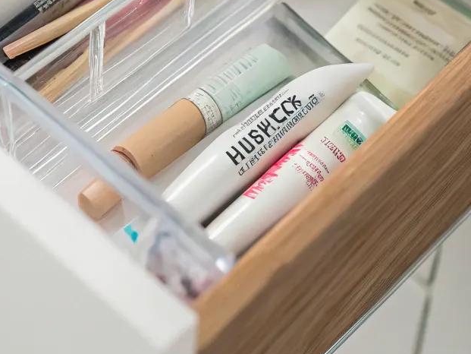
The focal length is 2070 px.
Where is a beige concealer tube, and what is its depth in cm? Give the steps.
Position in the image: (189, 120)
Edge pixels: (80, 207), (283, 55)
Size in the image = sqrt((283 - 80)^2 + (207 - 55)^2) = 254 px
Actual size ≈ 9.5 cm
Distance from the camera = focal length * actual size / size in the image = 2070 * 9.5 / 254 = 77.4 cm
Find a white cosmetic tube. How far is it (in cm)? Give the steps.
Position in the image: (262, 139)
Edge pixels: (173, 207), (362, 64)
Size in the image = sqrt((362 - 173)^2 + (207 - 64)^2) = 237 px
Actual size ≈ 8.7 cm
Distance from the camera = focal length * actual size / size in the image = 2070 * 8.7 / 237 = 76.0 cm
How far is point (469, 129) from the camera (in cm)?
73.6
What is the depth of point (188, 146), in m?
0.777
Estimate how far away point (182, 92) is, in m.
0.804
